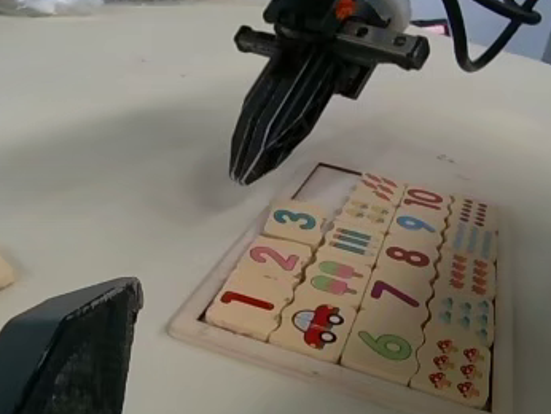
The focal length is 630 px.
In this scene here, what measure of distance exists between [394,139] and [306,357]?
271mm

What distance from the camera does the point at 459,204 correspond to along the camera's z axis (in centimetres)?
37.6

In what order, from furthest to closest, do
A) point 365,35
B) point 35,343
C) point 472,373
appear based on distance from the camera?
point 365,35 > point 472,373 > point 35,343

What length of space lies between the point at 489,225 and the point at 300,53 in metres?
0.151

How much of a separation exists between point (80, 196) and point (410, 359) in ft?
0.625

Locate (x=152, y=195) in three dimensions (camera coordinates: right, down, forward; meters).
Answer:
(-0.067, -0.007, 0.344)

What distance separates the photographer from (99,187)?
13.52 inches

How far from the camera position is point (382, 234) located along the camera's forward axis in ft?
1.069

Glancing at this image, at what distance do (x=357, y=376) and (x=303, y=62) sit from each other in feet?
0.498

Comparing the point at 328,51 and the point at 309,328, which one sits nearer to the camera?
the point at 309,328

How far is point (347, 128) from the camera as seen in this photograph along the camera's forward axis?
48.0 cm

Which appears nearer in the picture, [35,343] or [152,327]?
[35,343]

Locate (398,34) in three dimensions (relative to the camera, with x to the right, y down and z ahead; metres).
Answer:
(0.058, -0.081, 0.292)

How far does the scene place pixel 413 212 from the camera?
35.5 centimetres

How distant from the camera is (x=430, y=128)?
0.507 m

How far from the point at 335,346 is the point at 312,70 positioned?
13.6 cm

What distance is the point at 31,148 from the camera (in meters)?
0.376

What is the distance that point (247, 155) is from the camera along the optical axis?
1.018 ft

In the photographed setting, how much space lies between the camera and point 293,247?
0.305 metres

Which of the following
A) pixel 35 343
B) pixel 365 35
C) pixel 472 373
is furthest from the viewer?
pixel 365 35

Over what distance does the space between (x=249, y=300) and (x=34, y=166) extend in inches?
6.63

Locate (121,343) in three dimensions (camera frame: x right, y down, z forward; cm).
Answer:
(-2.3, 2.0, 9.3)

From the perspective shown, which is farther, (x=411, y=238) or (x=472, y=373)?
(x=411, y=238)
